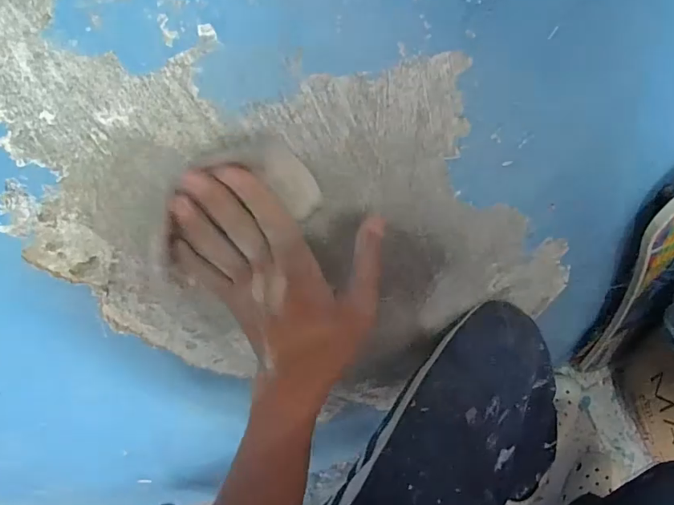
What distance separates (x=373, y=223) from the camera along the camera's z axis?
324 millimetres

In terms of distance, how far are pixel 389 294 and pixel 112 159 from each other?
10.71 inches

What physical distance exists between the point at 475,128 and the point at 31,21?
25.5 centimetres

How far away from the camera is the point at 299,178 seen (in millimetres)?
277

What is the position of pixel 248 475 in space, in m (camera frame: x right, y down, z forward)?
(-0.067, 0.169, 0.345)

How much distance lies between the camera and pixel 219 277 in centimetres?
31.8

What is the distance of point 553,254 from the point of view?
0.489 m

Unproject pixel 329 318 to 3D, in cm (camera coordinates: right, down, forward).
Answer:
(-0.5, 4.2, 31.4)

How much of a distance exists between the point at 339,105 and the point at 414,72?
45 millimetres

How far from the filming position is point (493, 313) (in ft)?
1.585

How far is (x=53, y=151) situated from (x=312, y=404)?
23.4 centimetres

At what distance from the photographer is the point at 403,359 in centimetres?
56.9

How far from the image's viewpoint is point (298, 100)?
0.244 metres

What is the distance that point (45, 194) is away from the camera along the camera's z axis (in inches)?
8.83

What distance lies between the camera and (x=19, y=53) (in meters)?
0.163

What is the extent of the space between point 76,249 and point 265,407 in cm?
17.0

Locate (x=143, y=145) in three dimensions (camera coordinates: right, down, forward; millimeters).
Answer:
(-95, -56, 230)
